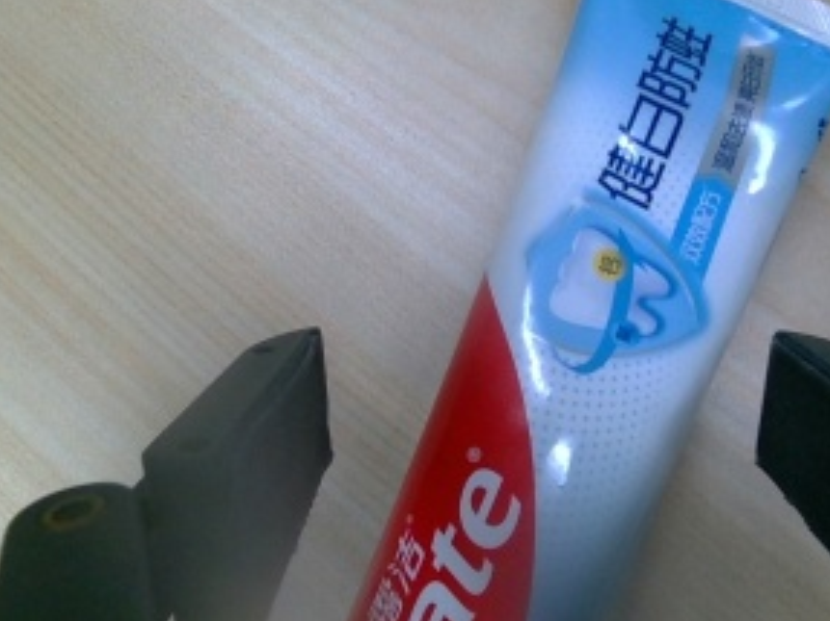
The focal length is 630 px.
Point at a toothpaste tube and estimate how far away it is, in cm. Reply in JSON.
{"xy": [707, 70], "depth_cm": 11.6}
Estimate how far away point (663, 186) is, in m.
0.111
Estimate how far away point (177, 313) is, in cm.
12.8
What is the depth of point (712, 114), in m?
0.114
